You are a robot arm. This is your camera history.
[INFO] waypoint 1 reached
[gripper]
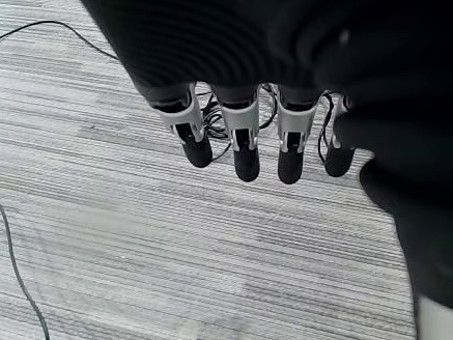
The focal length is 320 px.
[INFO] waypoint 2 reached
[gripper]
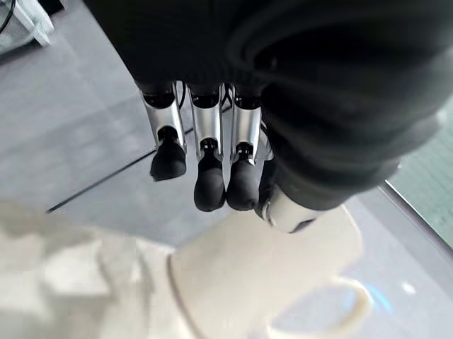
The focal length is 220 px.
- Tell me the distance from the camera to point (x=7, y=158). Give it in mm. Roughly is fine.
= 424
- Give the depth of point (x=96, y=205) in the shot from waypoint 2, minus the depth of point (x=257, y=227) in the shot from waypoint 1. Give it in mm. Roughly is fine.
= -245
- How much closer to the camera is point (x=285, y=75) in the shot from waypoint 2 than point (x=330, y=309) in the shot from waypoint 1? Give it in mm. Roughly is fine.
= 467
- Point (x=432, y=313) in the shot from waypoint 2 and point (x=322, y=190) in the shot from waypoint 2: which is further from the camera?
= point (x=432, y=313) in the shot from waypoint 2
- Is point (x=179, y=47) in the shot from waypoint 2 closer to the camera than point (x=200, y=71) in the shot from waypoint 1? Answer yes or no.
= yes
